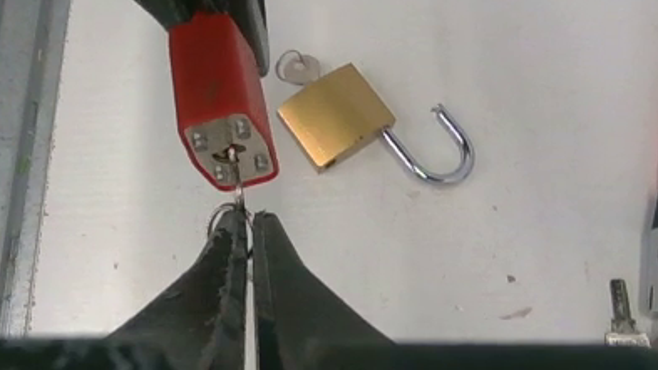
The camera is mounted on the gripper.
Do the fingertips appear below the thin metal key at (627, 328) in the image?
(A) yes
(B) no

(B)

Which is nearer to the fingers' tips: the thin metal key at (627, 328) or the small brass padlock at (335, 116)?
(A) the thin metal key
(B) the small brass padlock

(B)

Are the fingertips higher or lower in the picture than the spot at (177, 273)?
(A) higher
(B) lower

(A)

